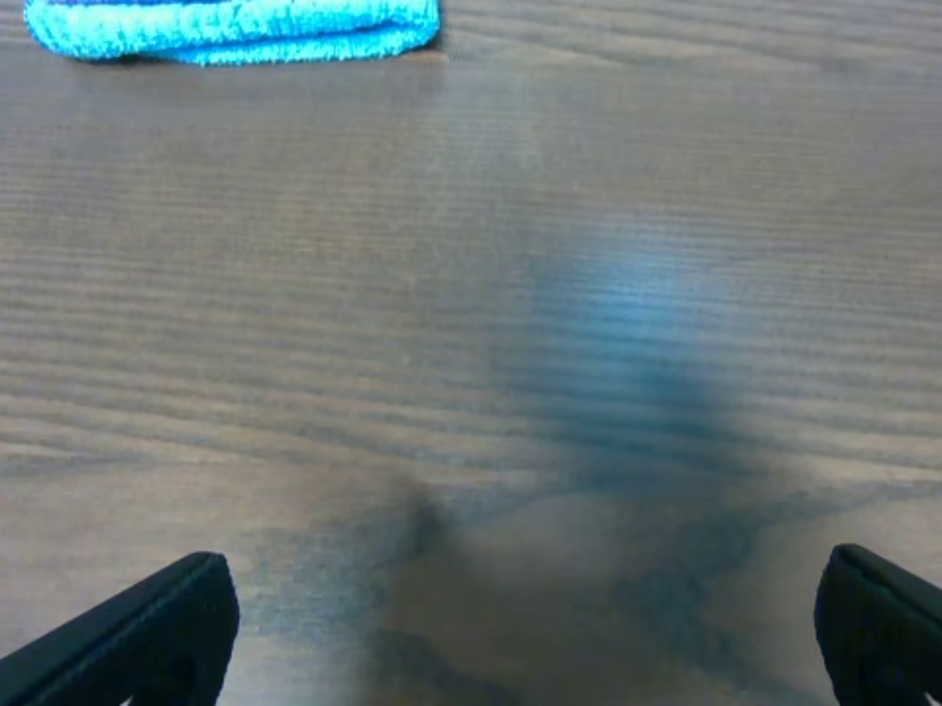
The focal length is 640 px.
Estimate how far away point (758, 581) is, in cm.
17.0
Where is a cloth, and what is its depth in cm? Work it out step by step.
Location: (99, 30)
Endpoints: (32, 32), (436, 32)
Span in the image = 436 − 32 = 404 px
Actual span ≈ 15.9 cm
Distance = focal length × actual span ÷ span in the image = 640 × 15.9 ÷ 404 = 25.2 cm
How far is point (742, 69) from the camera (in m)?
0.268
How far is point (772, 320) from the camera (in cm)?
20.9
